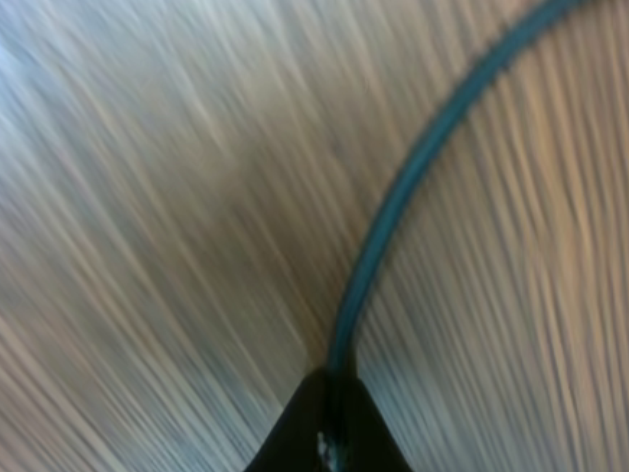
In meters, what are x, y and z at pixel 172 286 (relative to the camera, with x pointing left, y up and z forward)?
(0.026, -0.009, 0.088)

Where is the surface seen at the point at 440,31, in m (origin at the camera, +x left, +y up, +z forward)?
(-0.021, 0.035, 0.078)

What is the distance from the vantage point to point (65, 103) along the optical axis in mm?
77

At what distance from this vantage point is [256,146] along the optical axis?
82 mm

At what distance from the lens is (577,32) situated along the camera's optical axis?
80mm

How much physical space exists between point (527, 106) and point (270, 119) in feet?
0.153

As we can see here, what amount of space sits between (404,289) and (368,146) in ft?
0.096

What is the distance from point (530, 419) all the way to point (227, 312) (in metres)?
0.074

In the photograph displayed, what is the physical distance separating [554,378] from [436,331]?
0.106ft

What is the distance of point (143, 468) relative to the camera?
0.101m

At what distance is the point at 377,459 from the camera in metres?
0.061

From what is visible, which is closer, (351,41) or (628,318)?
(351,41)

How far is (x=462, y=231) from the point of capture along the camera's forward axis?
90 millimetres

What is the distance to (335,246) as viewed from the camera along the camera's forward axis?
0.089m

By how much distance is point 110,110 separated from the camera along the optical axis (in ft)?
0.256

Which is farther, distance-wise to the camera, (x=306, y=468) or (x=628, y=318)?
(x=628, y=318)

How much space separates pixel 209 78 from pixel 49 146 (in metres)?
0.029

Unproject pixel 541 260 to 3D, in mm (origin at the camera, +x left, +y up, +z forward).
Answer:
(-47, -5, 93)

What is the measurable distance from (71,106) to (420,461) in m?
0.101

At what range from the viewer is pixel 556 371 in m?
0.102
